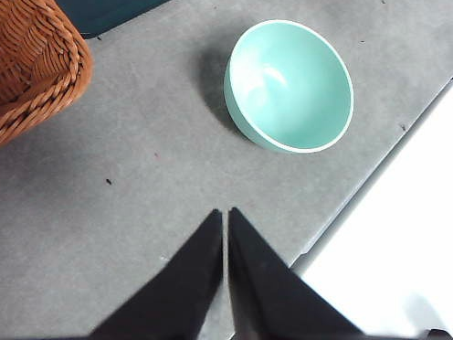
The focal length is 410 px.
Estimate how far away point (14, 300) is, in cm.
27.6
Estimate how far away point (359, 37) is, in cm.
47.8
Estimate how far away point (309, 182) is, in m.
0.394
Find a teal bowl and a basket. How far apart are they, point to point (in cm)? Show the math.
Teal bowl: pixel (289, 87), depth ~ 40.8 cm
Basket: pixel (1, 57), depth ~ 31.0 cm
Gap in the image plane ~ 23.0 cm
Depth gap = 40.8 - 31.0 = 9.8 cm
Straight-line distance = sqrt(gap in the image plane**2 + depth gap**2) = sqrt(23.0**2 + 9.8**2) = 25.0 cm
